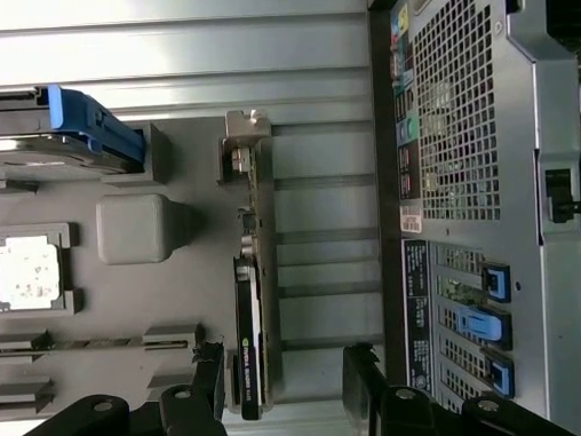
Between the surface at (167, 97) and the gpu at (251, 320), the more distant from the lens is the surface at (167, 97).
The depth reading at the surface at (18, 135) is 0.168 m.
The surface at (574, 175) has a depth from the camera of 0.173 m.
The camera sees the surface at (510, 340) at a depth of 0.193 m.
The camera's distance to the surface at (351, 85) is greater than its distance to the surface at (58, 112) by 0.175 m.
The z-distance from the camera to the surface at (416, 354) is 0.324 m.
